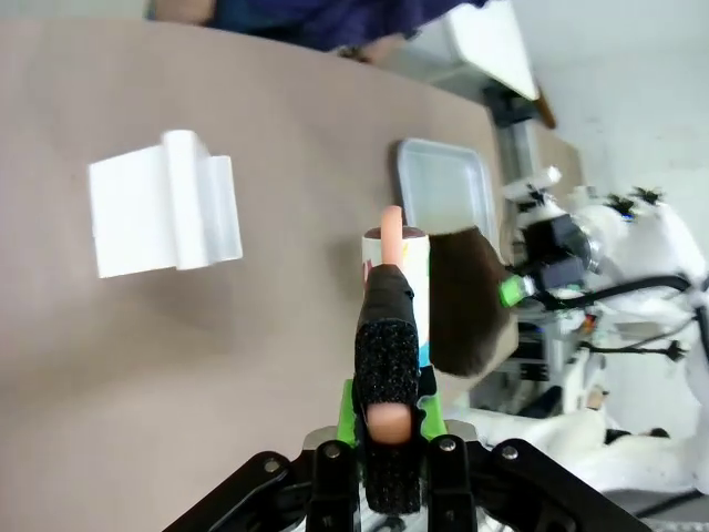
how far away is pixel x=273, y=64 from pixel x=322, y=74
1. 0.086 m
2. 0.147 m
1.
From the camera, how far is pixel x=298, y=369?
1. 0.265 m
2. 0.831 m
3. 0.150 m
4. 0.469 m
4.
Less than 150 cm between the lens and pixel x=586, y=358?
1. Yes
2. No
2.
